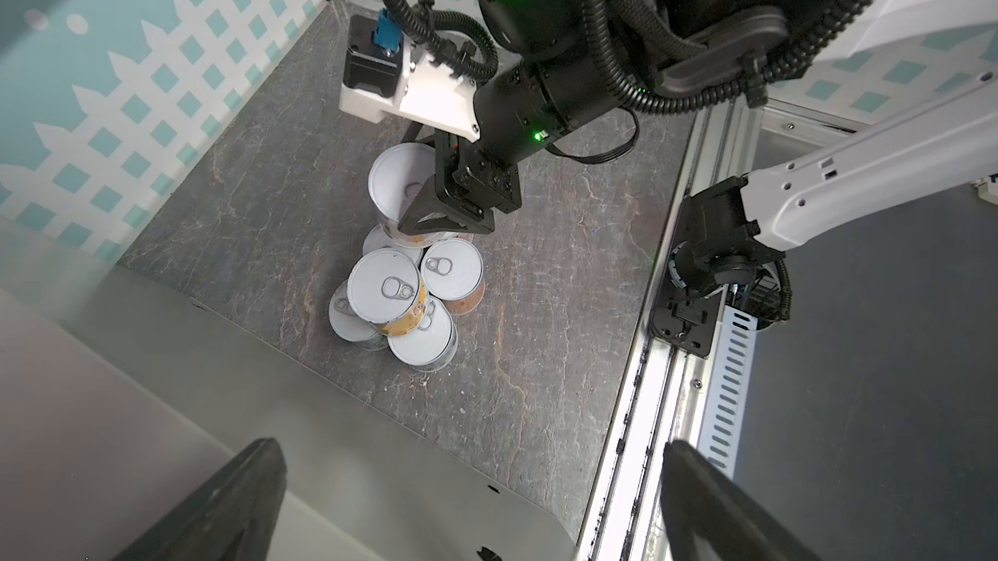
claw tip to the pink-and-white labelled round can at (423,349) distance = 34 cm
axial distance tip to the pink-labelled can at (401,171) = 27 cm
the pink-labelled can at (401,171) L/R = left
